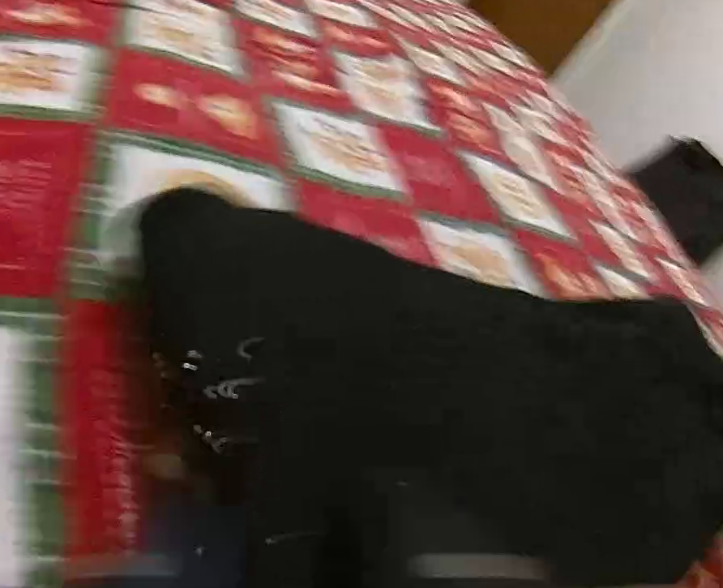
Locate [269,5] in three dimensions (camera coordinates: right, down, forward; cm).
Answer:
(-8.4, -30.0, 44.5)

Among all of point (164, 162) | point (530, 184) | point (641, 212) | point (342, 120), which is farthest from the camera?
point (641, 212)

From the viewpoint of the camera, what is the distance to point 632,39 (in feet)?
7.774

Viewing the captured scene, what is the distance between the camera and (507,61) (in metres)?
0.924

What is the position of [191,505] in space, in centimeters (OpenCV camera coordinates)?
(-4.3, 5.4, 11.3)

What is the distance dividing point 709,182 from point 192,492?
8.316 ft

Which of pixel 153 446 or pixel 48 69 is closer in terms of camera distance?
pixel 153 446

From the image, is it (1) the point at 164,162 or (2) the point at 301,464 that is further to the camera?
(1) the point at 164,162

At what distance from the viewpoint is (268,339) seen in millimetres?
124

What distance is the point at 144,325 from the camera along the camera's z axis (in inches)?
5.50

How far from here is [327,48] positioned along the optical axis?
43.0 centimetres

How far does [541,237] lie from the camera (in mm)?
363

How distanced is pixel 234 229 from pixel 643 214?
80.4cm

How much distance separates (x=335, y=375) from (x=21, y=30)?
0.879 feet

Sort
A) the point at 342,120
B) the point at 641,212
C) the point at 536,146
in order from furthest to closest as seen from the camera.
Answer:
the point at 641,212, the point at 536,146, the point at 342,120

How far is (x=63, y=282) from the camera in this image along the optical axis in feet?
0.432

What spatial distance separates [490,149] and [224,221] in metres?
0.357

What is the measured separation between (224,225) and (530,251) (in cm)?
25.0

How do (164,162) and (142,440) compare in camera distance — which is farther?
(164,162)

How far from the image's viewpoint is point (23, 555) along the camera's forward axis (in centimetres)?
8.2

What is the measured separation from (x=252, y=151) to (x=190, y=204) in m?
0.096

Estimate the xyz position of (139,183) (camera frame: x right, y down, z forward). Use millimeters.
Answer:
(-84, -45, 176)

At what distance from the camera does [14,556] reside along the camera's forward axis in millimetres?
81
